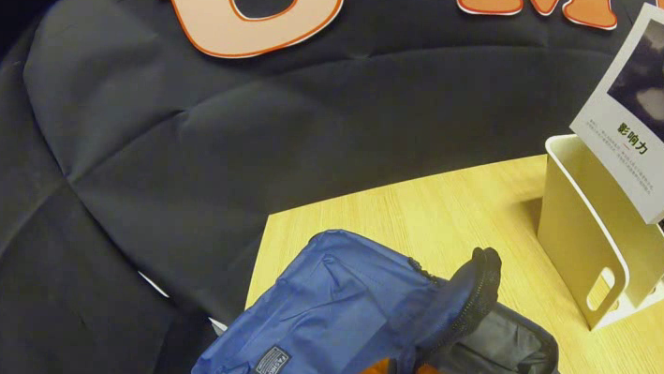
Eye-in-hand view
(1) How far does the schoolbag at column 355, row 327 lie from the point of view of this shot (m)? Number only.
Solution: 0.288
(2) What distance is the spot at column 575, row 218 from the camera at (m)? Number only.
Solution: 0.289
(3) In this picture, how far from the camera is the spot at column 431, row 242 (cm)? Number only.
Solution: 48.4
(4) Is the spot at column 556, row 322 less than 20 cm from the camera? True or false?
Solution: False.
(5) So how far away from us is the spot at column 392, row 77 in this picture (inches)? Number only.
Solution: 19.0
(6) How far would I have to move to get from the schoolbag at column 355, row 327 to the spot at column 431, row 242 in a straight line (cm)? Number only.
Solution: 25.4
